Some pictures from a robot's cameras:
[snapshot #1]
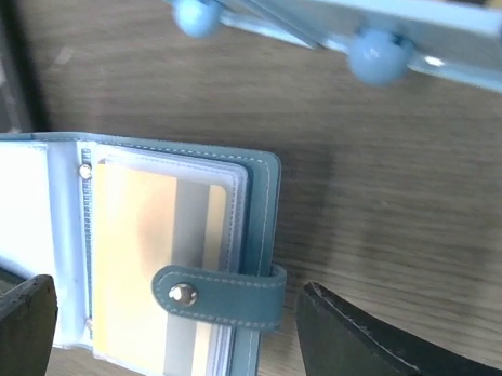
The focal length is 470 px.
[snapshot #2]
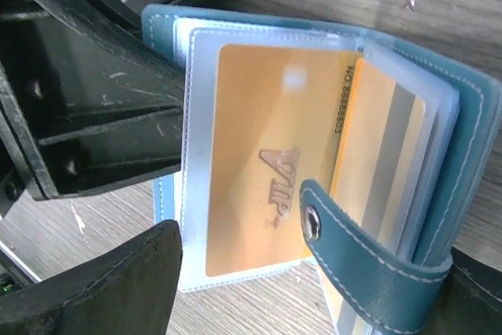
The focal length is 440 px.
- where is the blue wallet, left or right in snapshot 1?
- Left.
